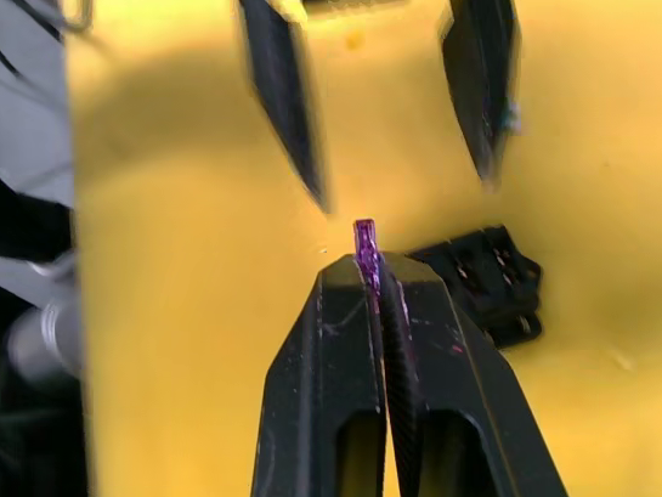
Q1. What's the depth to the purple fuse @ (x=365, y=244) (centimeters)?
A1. 9.9 centimeters

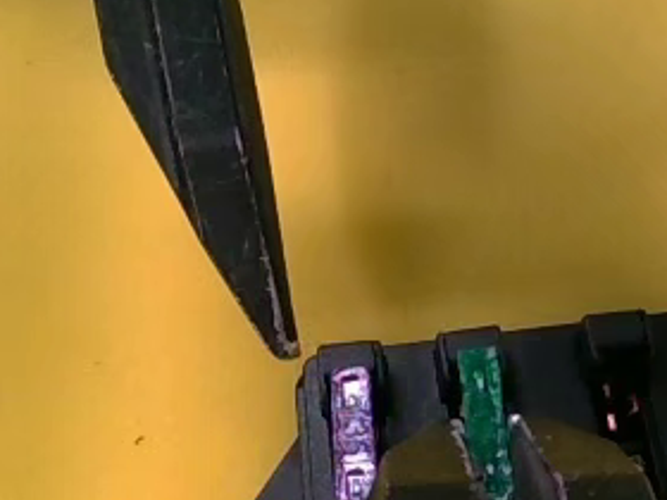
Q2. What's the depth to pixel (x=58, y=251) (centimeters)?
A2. 16.1 centimeters

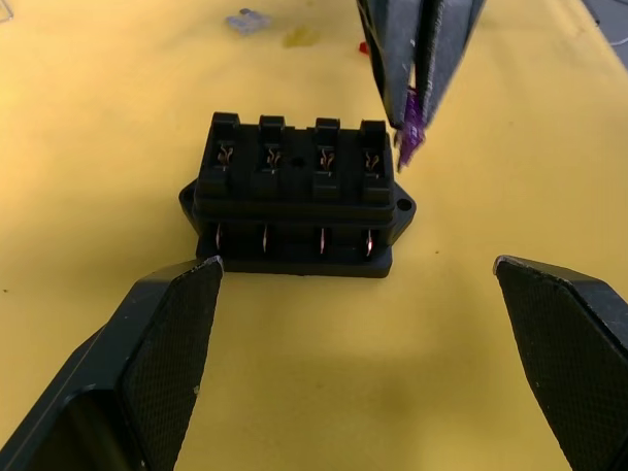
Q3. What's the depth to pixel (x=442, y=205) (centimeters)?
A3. 14.6 centimeters

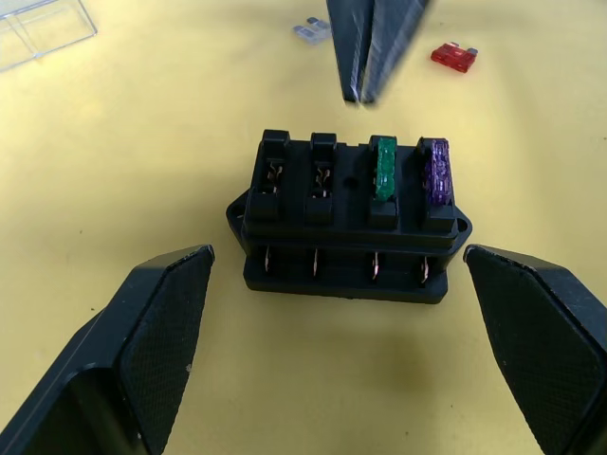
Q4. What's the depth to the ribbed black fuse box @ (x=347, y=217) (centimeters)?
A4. 10.4 centimeters

